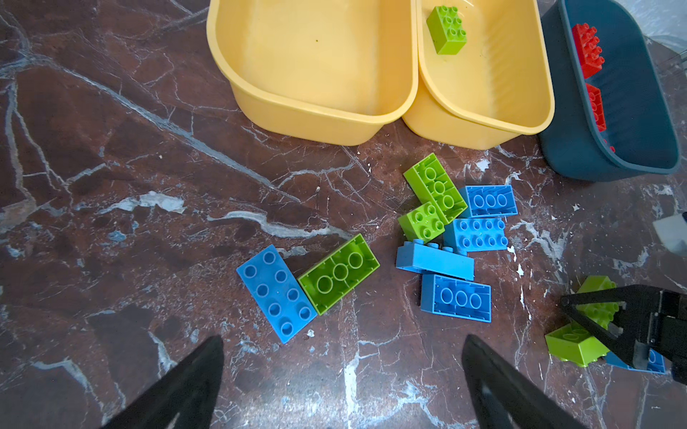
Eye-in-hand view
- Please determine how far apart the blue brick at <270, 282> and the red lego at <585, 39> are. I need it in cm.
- 50.2 cm
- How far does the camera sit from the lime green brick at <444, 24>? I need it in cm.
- 29.5 cm
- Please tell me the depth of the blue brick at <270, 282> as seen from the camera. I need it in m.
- 0.186 m
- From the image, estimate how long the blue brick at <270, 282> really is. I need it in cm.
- 6.3 cm
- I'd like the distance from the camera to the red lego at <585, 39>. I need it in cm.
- 33.4 cm
